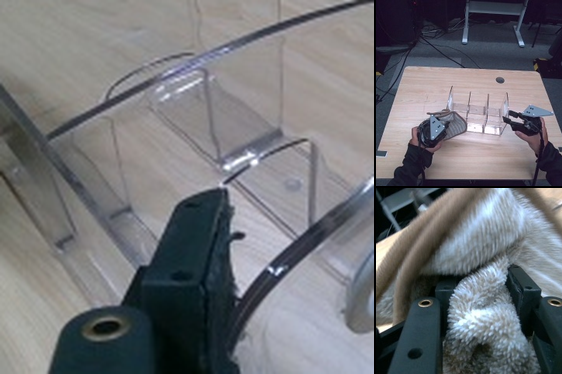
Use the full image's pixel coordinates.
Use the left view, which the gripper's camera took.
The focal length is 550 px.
closer to camera: the spot at pixel (120,193) or the spot at pixel (165,357)?
spot at pixel (165,357)
How far is the spot at pixel (173,304) from me, looking through this camera in millimeters? Number only.
73
What's the depth of the spot at pixel (64,261) in this frame in millimeters? Number only.
276
Find the distance between the spot at pixel (140,317) and the camera. Answer in millimeters. Number only.
71
what depth is the spot at pixel (294,1) at
Answer in millimeters. Number only.
445
